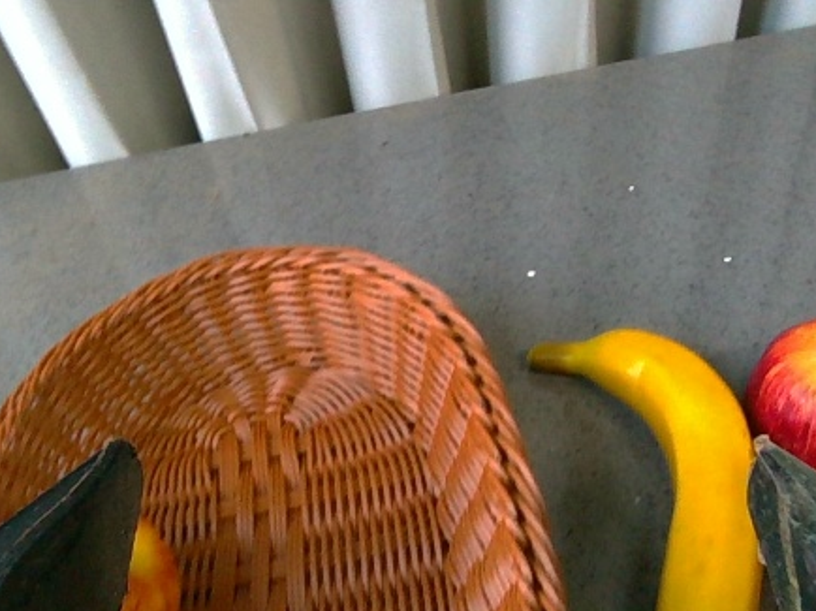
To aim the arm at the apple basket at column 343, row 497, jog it 2.0 centimetres left and 17.3 centimetres down.
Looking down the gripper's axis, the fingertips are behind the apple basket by 17.5 centimetres.
